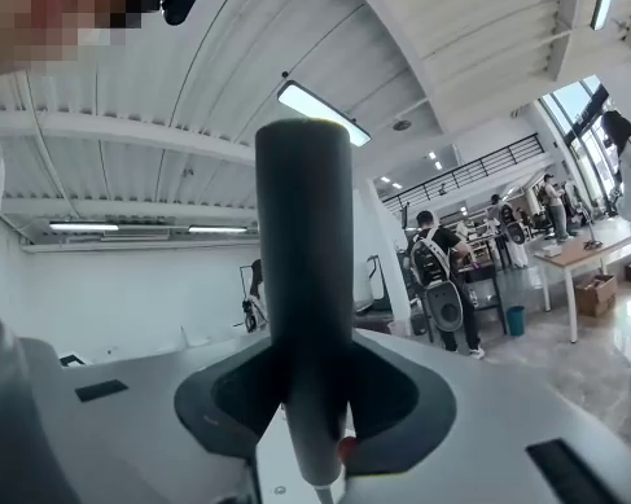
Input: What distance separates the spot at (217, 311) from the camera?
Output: 4.29 meters
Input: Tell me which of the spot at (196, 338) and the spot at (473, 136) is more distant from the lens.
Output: the spot at (473, 136)
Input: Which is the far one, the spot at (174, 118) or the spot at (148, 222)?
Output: the spot at (148, 222)
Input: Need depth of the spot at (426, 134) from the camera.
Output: 2.27 meters
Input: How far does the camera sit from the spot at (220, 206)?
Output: 3.40 meters
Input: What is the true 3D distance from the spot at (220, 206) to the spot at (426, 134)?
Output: 3.67 meters
